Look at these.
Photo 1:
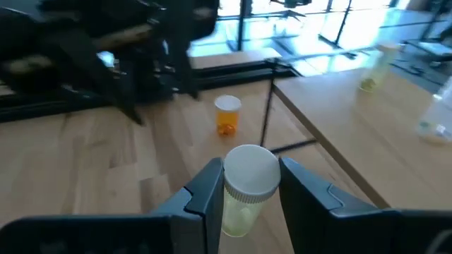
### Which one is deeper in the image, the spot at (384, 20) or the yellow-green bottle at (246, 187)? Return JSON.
{"result": "spot at (384, 20)"}

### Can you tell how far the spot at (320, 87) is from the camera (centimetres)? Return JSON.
{"result_cm": 30.7}

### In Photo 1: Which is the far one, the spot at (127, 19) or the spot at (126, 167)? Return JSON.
{"result": "spot at (126, 167)"}

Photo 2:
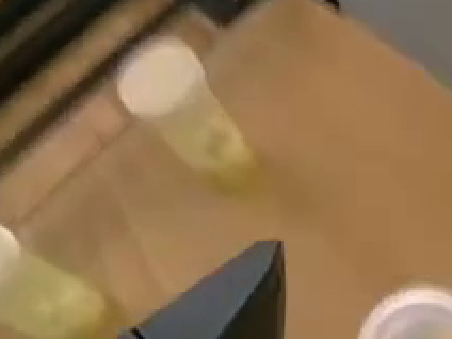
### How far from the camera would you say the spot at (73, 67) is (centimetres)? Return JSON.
{"result_cm": 54.7}

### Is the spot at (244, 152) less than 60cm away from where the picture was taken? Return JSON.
{"result": true}

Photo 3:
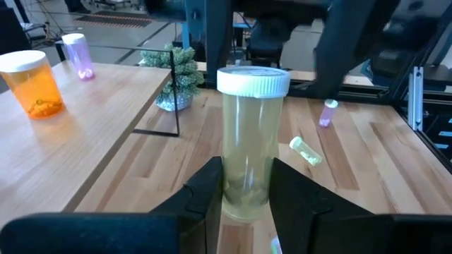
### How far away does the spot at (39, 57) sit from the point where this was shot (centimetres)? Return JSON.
{"result_cm": 24.7}

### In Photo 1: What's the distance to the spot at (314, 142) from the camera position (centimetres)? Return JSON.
{"result_cm": 43.8}

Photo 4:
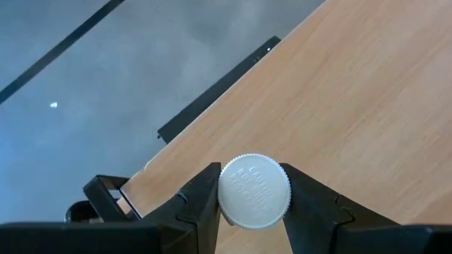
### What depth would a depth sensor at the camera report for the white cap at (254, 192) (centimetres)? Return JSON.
{"result_cm": 8.9}

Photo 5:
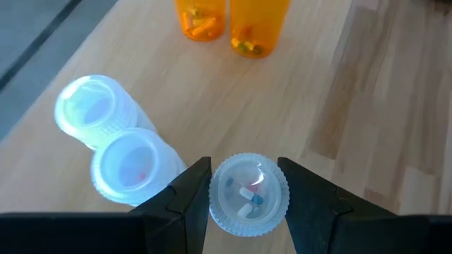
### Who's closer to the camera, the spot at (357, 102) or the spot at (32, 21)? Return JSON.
{"result": "spot at (357, 102)"}

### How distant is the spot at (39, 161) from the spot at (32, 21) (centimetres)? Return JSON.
{"result_cm": 192.0}

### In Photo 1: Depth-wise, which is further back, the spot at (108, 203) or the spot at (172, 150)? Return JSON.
{"result": "spot at (172, 150)"}

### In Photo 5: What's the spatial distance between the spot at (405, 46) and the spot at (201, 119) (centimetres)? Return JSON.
{"result_cm": 39.0}

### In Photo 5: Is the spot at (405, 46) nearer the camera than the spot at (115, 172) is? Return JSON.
{"result": false}

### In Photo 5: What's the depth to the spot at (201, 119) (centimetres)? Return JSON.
{"result_cm": 16.6}

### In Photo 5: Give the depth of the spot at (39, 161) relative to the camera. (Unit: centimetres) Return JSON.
{"result_cm": 15.5}

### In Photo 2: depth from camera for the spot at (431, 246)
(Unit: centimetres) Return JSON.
{"result_cm": 23.0}

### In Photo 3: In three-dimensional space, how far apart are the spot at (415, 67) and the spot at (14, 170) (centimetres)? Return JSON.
{"result_cm": 75.2}

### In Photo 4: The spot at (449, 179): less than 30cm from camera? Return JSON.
{"result": true}

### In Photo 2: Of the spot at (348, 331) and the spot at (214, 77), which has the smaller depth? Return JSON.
{"result": "spot at (348, 331)"}

